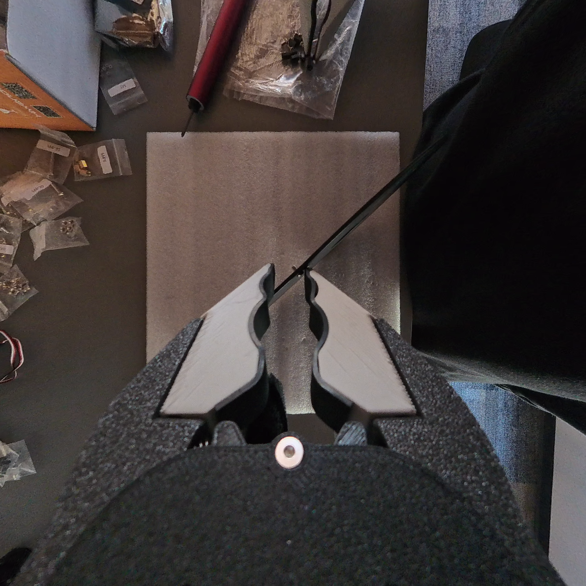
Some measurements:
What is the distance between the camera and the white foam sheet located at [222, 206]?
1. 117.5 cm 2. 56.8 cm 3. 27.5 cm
3.
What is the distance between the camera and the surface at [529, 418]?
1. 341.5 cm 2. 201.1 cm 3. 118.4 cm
3.
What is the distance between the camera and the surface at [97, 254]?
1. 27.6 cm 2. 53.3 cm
1.
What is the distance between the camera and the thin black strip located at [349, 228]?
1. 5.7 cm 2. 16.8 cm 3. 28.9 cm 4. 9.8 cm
2.
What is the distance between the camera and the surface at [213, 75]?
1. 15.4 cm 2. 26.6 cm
2.
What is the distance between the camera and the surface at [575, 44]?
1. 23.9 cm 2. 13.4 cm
2.
